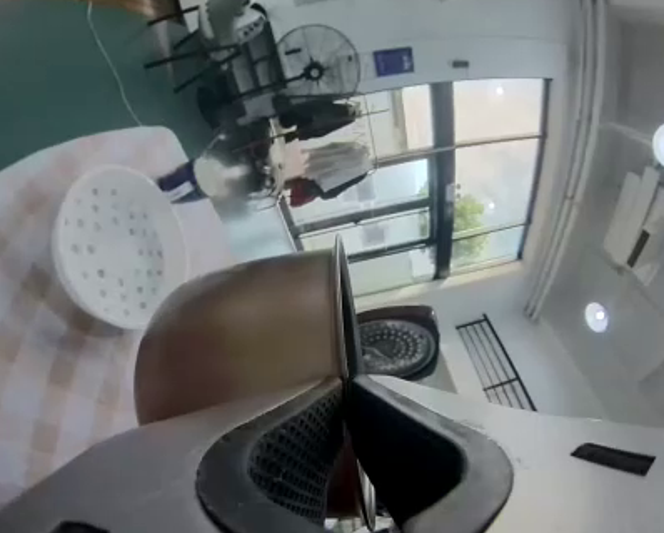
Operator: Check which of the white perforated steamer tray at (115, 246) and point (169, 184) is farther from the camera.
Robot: Point (169, 184)
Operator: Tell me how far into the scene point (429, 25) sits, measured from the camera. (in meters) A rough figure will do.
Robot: Around 1.97 meters
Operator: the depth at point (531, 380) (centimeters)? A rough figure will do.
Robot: Around 382 centimeters
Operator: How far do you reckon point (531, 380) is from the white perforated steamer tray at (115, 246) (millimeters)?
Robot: Around 5808 millimeters
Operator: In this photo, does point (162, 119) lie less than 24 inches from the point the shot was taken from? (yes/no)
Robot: No
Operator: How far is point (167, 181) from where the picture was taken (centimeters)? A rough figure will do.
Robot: Around 38 centimeters
